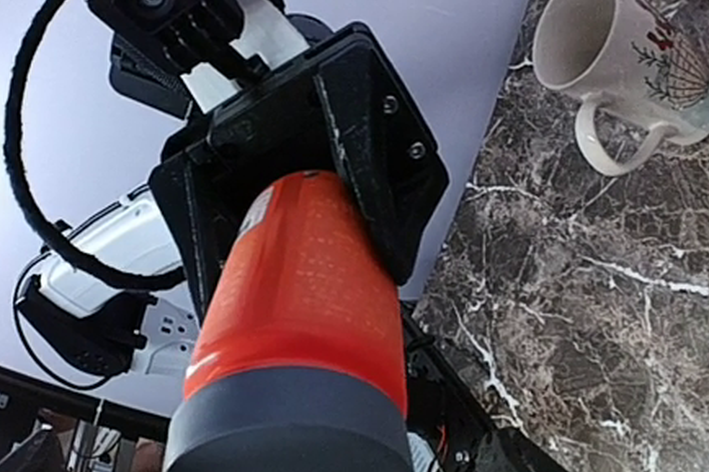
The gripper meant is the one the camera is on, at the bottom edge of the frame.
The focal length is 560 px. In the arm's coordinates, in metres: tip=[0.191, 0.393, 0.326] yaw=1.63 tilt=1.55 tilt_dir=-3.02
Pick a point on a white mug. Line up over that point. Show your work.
White mug: pixel (606, 53)
Where the gripper would land: (276, 465)
Offset right in the image ≈ 0.087 m
Offset up in the image ≈ 0.239 m
Image right, in the arm's axes = (cos(yaw), sin(yaw)) = (cos(1.63), sin(1.63)) = (-0.059, 0.998)
Image up, in the arm's axes = (-sin(yaw), cos(yaw)) = (-0.998, -0.059)
Move = offset right × image right + offset up × image up = 0.087 × (-0.059, 0.998) + 0.239 × (-0.998, -0.059) = (-0.244, 0.073) m
Goal = tip + move = (0.191, 0.393) + (-0.244, 0.073) = (-0.053, 0.466) m
Length of the move = √((-0.244)² + 0.073²) = 0.255 m
Lined up before moving (within 0.02 m)? 0.255 ≥ 0.02, so no
